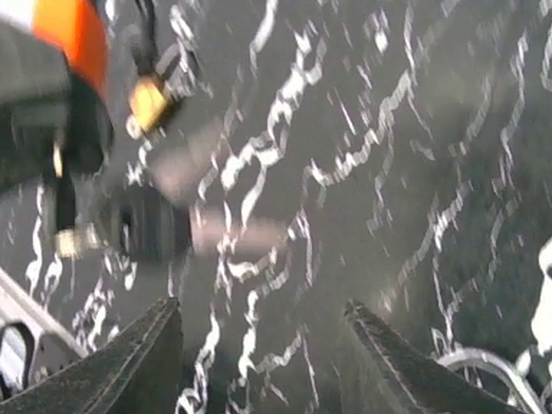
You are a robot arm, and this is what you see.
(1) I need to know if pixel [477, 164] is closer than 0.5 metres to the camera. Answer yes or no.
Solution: Yes
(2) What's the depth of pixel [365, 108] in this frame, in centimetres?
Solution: 34.5 centimetres
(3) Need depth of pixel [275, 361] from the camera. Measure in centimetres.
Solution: 37.0 centimetres
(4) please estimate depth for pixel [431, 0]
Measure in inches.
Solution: 12.8 inches
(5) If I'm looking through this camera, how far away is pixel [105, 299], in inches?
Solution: 19.7 inches
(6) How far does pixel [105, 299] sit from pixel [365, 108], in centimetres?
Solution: 27.6 centimetres
